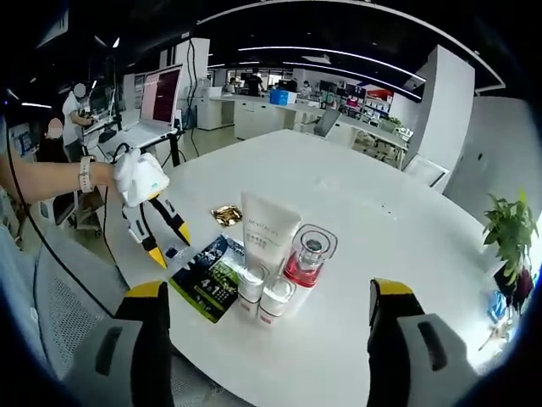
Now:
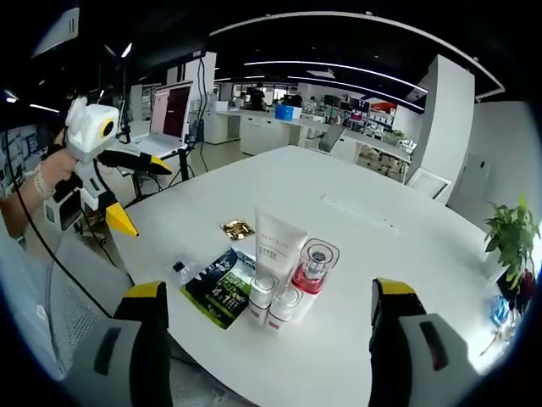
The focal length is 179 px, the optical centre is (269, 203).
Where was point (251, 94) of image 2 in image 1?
[245, 80]
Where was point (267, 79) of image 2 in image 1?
[261, 64]
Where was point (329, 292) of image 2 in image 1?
[324, 283]
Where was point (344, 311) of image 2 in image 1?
[341, 302]
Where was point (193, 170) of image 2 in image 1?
[185, 155]
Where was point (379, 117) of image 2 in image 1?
[376, 104]
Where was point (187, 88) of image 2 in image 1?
[177, 71]
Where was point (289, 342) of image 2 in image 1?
[283, 337]
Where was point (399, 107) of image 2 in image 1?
[396, 95]
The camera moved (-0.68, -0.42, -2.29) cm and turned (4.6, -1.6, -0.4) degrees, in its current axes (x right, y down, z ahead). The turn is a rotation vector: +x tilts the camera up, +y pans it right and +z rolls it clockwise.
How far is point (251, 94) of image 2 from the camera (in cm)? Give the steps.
Same point in image 1: (245, 80)
Lens distortion: too large to triangulate
Depth ≈ 462.9 cm
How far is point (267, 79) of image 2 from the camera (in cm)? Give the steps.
Same point in image 1: (261, 64)
Lens distortion: too large to triangulate
Depth ≈ 495.8 cm
